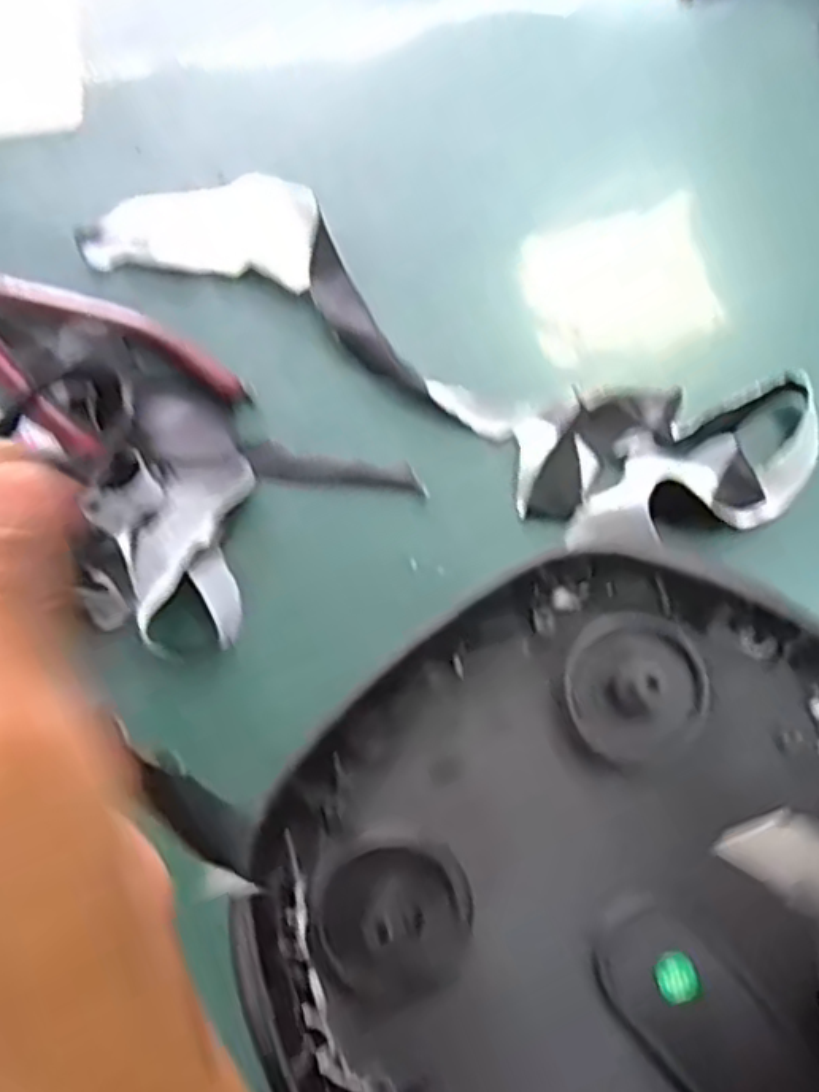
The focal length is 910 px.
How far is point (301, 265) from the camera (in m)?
0.34
